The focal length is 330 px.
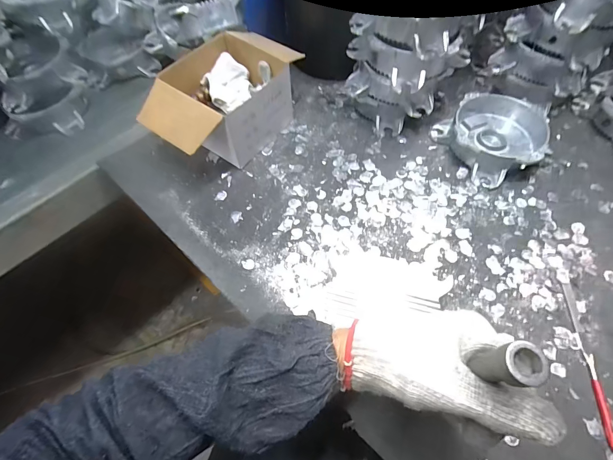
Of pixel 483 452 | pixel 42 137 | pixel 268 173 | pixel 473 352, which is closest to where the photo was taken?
pixel 473 352

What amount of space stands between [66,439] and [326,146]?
44.6cm

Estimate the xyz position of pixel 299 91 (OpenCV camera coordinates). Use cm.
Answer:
(-1.2, -24.5, 58.8)

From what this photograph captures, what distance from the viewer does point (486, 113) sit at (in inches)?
21.03

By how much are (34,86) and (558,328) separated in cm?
83.3

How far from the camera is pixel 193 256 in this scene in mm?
430

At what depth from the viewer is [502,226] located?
0.44m

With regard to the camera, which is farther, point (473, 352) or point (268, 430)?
point (268, 430)

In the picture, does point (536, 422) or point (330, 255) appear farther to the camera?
point (330, 255)

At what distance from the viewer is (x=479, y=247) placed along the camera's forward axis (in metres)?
0.42

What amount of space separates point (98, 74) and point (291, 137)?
0.43 meters

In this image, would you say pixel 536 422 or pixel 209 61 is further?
pixel 209 61

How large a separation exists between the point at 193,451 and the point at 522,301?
372 millimetres

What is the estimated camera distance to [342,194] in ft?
1.55

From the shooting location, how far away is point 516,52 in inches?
20.07

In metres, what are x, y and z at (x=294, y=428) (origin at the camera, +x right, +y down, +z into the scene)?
(-0.009, 0.153, 0.254)

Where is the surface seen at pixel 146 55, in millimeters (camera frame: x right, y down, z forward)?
(-307, -334, 635)

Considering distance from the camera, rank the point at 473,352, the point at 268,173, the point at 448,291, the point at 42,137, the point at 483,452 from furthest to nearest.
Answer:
the point at 42,137, the point at 268,173, the point at 448,291, the point at 483,452, the point at 473,352

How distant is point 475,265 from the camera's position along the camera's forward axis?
1.347 feet

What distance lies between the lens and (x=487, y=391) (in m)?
0.21

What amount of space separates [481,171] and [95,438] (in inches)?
20.32

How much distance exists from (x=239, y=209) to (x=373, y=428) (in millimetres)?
309

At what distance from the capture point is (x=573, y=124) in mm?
530
